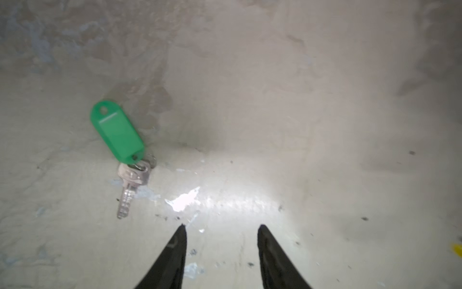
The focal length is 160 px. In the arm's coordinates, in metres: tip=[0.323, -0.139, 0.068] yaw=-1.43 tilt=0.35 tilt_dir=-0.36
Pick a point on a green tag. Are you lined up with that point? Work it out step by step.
Green tag: at (117, 130)
Spot straight below the gripper: (209, 189)
Offset right in the image ≈ -0.069 m
Offset up in the image ≈ 0.052 m
Image right, in the arm's axes = (cos(yaw), sin(yaw)) = (cos(-1.43), sin(-1.43)) = (0.140, -0.990)
Image up, in the arm's axes = (-sin(yaw), cos(yaw)) = (0.990, 0.140)
Move = offset right · image right + offset up · image up = -0.069 · (0.140, -0.990) + 0.052 · (0.990, 0.140) = (0.042, 0.076) m
Target = tip + move = (0.323, -0.139) + (0.042, 0.076) = (0.365, -0.063) m
Length of the move = √(0.042² + 0.076²) = 0.087 m
Lined up (within 0.02 m)? 0.087 ≥ 0.02, so no
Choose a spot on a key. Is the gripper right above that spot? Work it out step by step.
Key: at (131, 185)
Spot straight below the gripper: (209, 189)
Offset right in the image ≈ -0.065 m
Offset up in the image ≈ 0.009 m
Image right, in the arm's axes = (cos(yaw), sin(yaw)) = (cos(-1.43), sin(-1.43)) = (0.140, -0.990)
Image up, in the arm's axes = (-sin(yaw), cos(yaw)) = (0.990, 0.140)
Move = offset right · image right + offset up · image up = -0.065 · (0.140, -0.990) + 0.009 · (0.990, 0.140) = (0.000, 0.066) m
Target = tip + move = (0.323, -0.139) + (0.000, 0.066) = (0.323, -0.073) m
Length of the move = √(0.000² + 0.066²) = 0.066 m
Lined up (within 0.02 m)? 0.066 ≥ 0.02, so no
